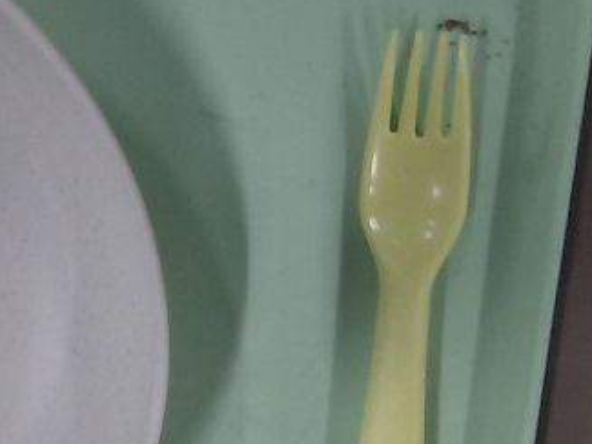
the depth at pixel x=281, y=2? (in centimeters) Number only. 24.4
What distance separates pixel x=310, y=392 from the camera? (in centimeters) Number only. 26.2
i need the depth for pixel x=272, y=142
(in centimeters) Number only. 25.0
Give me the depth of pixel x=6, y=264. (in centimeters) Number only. 25.2
